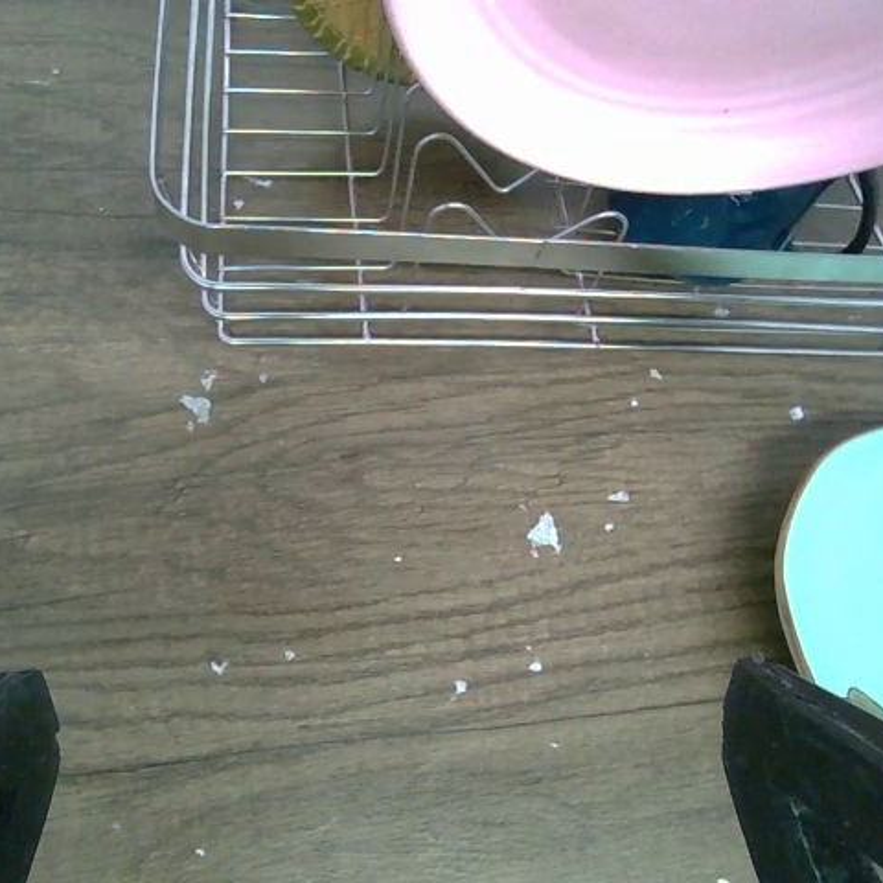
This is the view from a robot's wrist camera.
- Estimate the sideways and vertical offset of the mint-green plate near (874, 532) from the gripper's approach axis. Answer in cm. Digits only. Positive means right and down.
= (+22.4, +10.1)
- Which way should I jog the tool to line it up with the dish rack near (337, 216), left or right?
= left
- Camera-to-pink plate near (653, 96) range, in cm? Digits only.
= 24.5
